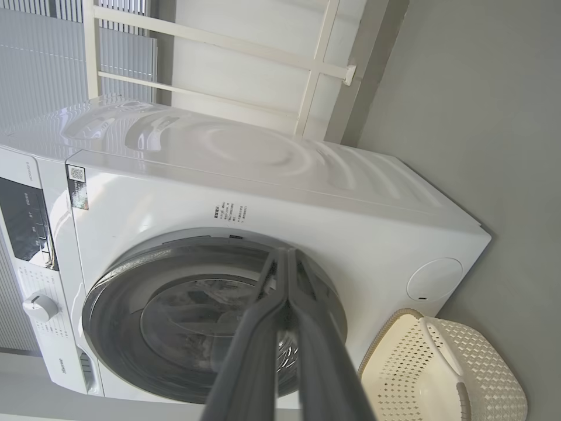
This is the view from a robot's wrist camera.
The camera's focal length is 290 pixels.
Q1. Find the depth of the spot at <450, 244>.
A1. 45.6 centimeters

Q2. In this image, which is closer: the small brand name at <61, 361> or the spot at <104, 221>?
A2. The spot at <104, 221>

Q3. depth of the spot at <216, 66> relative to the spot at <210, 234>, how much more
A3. 65.7 centimeters

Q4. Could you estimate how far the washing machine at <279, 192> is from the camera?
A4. 42.1 centimeters

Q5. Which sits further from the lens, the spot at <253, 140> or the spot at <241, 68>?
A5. The spot at <241, 68>

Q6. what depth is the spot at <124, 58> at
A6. 105.3 centimeters

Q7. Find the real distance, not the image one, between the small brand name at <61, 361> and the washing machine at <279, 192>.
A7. 56.7 centimeters

